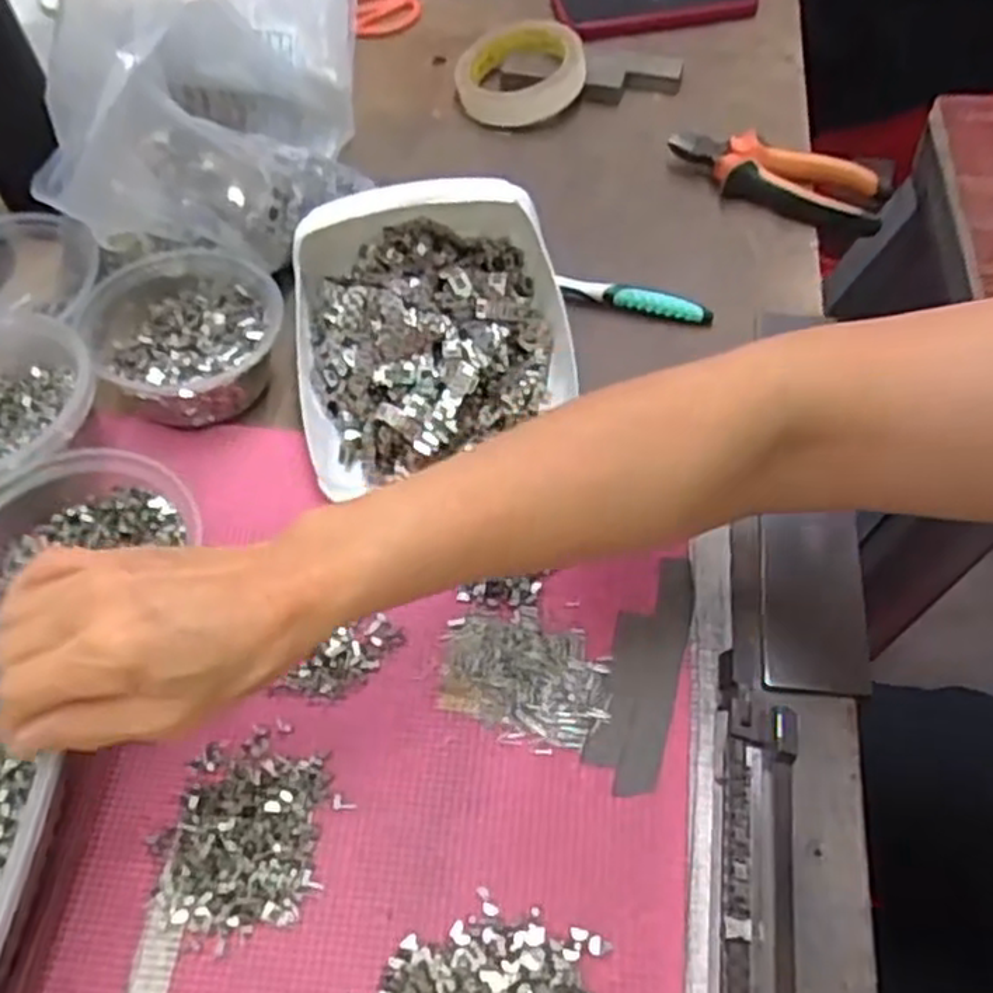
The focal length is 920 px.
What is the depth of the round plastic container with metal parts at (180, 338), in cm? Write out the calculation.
Edge pixels: (78, 325), (281, 325)
Physical size across the line of sight ≈ 12.0 cm
Apparent size = 281 − 78 = 203 px
Depth = focal length × physical size / apparent size = 920 × 12.0 / 203 = 54.4 cm
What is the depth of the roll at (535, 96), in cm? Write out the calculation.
Edge pixels: (454, 74), (586, 74)
Physical size across the line of sight ≈ 10.4 cm
Apparent size = 586 − 454 = 132 px
Depth = focal length × physical size / apparent size = 920 × 10.4 / 132 = 72.5 cm
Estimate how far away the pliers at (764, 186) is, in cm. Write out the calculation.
Edge pixels: (667, 141), (883, 203)
Physical size across the line of sight ≈ 15.7 cm
Apparent size = √((883 − 667)² + (203 − 141)²) = 225 px
Depth = focal length × physical size / apparent size = 920 × 15.7 / 225 = 64.2 cm
